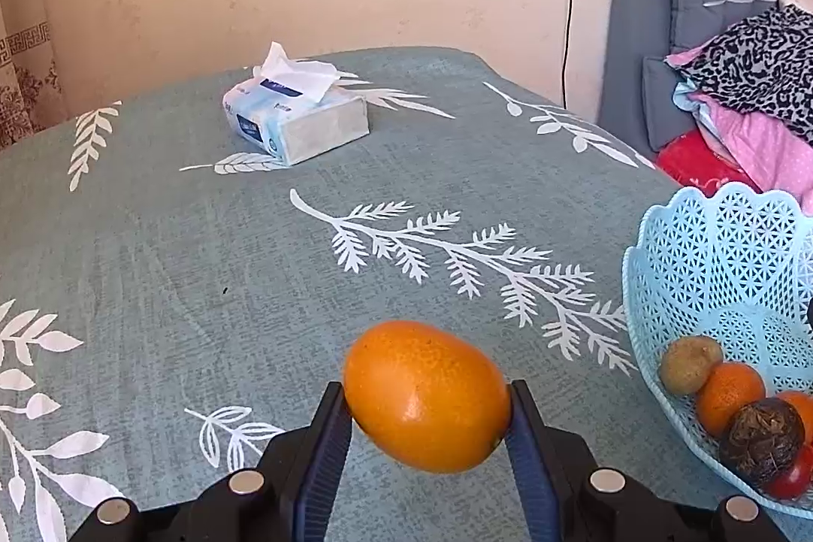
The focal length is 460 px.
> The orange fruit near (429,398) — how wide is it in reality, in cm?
4.3cm
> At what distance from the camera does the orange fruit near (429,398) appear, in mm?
102mm
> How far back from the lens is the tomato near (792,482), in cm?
13.5cm
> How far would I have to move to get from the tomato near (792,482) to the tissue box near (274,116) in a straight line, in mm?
425mm
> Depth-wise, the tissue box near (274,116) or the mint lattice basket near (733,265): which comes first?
The mint lattice basket
